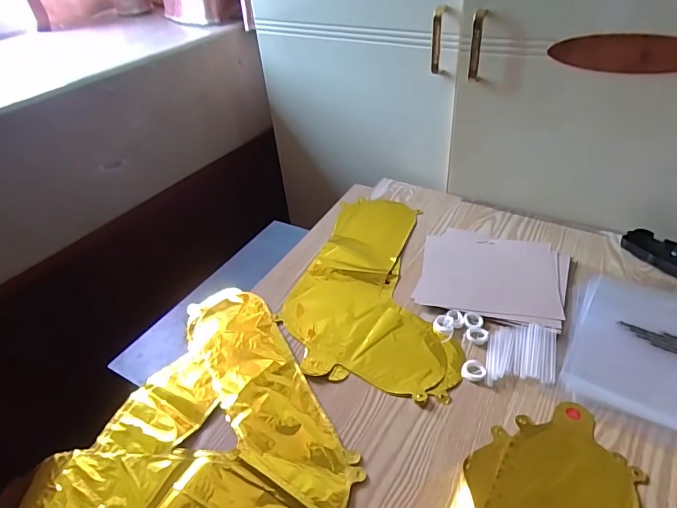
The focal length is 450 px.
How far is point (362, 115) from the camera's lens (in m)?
1.052

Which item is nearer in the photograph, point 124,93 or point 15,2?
point 124,93

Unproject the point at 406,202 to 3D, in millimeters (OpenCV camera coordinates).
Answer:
(132, -99, 871)

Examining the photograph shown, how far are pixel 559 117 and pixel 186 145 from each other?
2.758 feet

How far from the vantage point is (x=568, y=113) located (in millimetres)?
738

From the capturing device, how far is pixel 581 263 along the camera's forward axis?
705 mm

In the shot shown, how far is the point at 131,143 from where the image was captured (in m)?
0.980

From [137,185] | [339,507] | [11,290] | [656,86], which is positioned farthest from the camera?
[137,185]

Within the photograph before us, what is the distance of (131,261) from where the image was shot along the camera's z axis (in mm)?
1111

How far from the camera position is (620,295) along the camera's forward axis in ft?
2.073

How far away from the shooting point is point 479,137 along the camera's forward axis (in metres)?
0.806

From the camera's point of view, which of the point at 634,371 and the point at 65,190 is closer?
the point at 634,371

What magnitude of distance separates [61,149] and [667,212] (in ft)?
3.577

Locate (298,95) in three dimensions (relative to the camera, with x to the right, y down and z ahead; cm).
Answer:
(-9.6, -37.7, 107.0)

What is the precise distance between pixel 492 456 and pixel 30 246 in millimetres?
917

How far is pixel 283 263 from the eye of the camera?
74.7 centimetres

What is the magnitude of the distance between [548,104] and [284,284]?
515 mm

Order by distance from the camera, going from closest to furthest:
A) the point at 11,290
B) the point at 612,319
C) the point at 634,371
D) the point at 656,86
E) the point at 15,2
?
the point at 634,371 → the point at 612,319 → the point at 656,86 → the point at 11,290 → the point at 15,2

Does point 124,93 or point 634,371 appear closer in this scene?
point 634,371

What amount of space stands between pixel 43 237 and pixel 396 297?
73.7cm

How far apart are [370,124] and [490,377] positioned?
686 millimetres

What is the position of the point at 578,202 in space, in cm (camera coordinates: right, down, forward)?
(42.1, -9.0, 79.3)

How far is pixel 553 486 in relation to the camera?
44.8 cm
